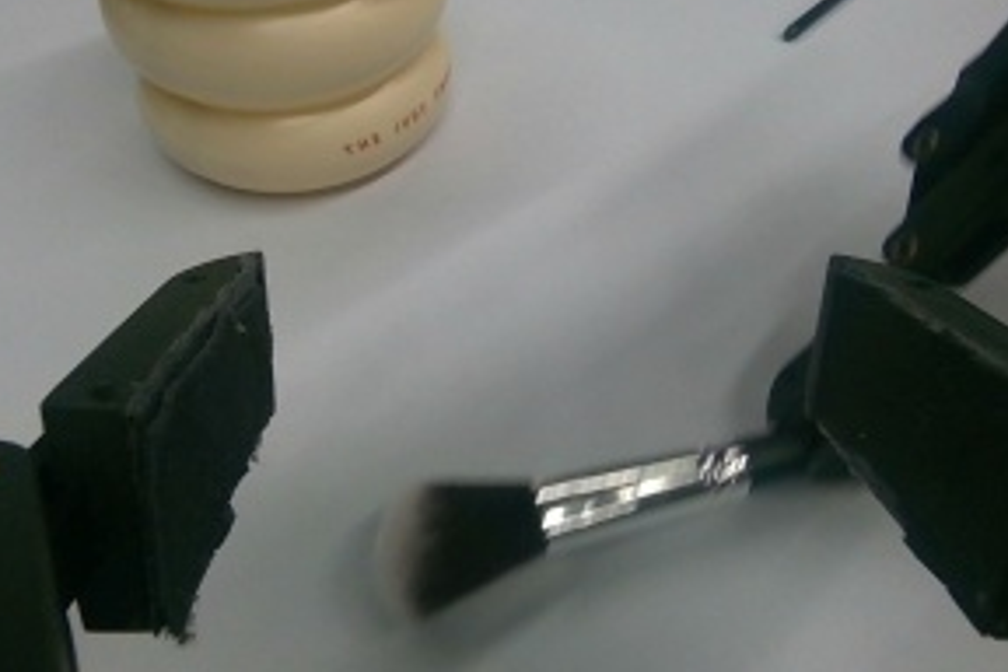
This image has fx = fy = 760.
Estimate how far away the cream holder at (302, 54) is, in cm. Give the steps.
True size ≈ 9.1 cm
Edge pixels: (119, 51), (439, 20)
Size in pixels = √((439 - 119)² + (51 - 20)²) = 321 px
Distance from the camera = focal length × true size / size in pixels = 760 × 9.1 / 321 = 21.5 cm
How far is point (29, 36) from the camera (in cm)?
30.6
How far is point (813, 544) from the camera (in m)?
0.17
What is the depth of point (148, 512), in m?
0.07
